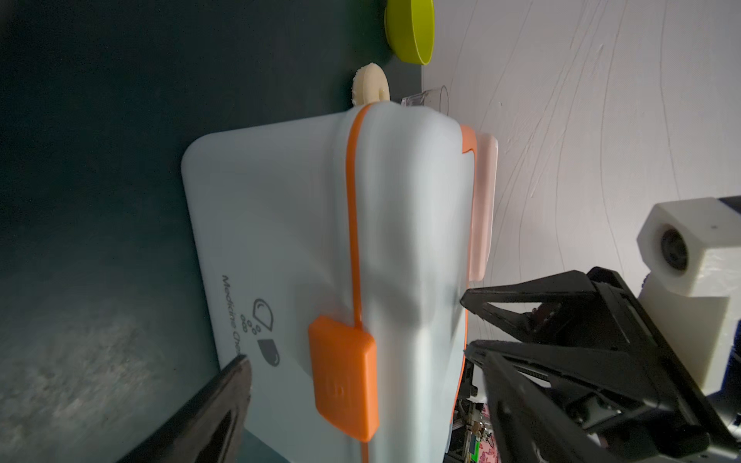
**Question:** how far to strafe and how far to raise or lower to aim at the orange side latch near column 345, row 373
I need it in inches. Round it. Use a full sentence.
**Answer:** Relative to where the gripper currently aims, the orange side latch near column 345, row 373 lies 0 inches to the left and 1 inch down.

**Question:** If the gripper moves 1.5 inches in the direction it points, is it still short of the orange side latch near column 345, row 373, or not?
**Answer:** no

